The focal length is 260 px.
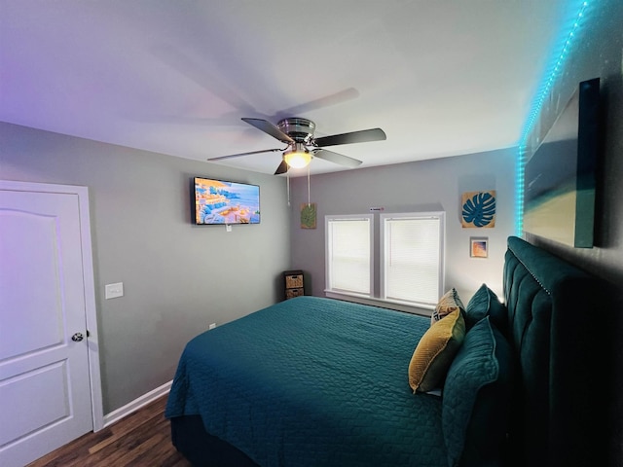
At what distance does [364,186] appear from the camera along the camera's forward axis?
12.2ft

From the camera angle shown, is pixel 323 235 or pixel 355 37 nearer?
pixel 355 37

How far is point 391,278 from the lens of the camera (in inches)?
143

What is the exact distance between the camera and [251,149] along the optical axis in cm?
270

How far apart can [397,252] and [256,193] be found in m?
2.14

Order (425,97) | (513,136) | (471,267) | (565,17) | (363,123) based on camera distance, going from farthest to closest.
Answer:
(471,267) > (513,136) > (363,123) > (425,97) > (565,17)

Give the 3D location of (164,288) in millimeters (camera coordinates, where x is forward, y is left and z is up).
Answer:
(2879, 1599, -600)

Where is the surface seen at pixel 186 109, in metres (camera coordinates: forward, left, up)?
(1.75, 0.83, 0.82)

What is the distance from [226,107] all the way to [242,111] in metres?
0.11

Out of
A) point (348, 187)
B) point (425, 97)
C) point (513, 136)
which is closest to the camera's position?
point (425, 97)

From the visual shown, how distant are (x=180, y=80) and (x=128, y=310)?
2271 mm

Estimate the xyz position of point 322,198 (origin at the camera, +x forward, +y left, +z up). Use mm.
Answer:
(4121, -175, 540)

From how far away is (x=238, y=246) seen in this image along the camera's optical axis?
3.70m

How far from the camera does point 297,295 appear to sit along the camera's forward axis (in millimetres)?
4254

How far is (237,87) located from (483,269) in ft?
10.0

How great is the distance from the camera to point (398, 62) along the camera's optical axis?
127 cm

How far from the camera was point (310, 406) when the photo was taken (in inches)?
53.7

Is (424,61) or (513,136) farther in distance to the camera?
(513,136)

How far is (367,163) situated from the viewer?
3459 millimetres

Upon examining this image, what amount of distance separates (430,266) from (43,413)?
156 inches

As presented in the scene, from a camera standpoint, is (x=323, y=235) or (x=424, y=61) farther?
(x=323, y=235)

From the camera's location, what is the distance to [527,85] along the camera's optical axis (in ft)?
4.90

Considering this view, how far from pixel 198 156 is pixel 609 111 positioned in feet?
10.2
